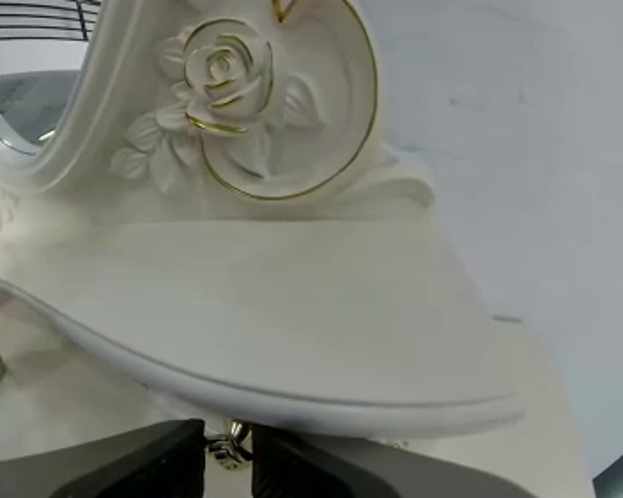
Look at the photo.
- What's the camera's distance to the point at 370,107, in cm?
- Depth: 15.3 centimeters.
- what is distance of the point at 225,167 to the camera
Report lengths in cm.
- It's about 17.4 centimeters away.
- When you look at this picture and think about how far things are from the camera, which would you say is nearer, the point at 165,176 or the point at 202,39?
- Pretty sure it's the point at 202,39.
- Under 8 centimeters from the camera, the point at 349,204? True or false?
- False
